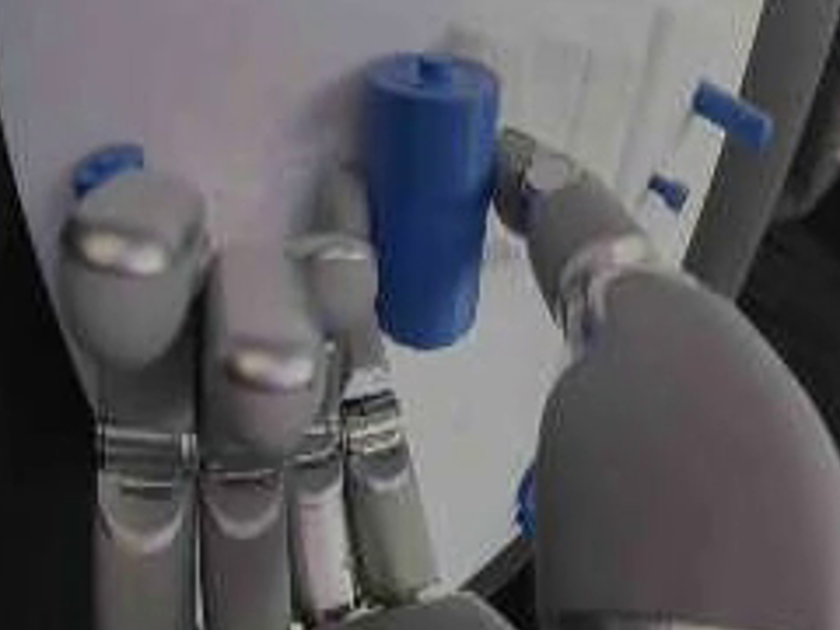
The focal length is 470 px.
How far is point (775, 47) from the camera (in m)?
0.295
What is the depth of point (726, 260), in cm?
46.8
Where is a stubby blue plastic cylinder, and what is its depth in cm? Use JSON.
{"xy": [432, 120], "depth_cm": 9.8}
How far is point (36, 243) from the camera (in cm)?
7.5
